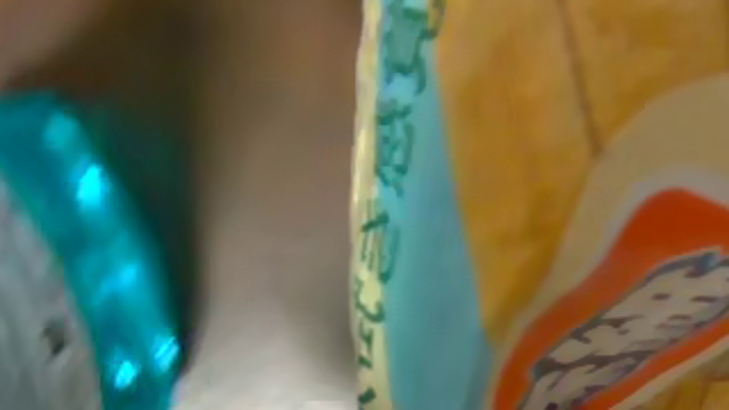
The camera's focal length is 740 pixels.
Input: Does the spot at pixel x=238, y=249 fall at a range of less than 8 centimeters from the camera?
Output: no
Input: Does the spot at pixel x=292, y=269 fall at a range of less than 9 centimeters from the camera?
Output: no
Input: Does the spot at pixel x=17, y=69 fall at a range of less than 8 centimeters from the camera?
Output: no
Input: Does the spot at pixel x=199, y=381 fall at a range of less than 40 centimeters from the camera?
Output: yes
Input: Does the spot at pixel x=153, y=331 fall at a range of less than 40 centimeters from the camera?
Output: yes
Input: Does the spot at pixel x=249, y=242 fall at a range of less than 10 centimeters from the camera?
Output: no
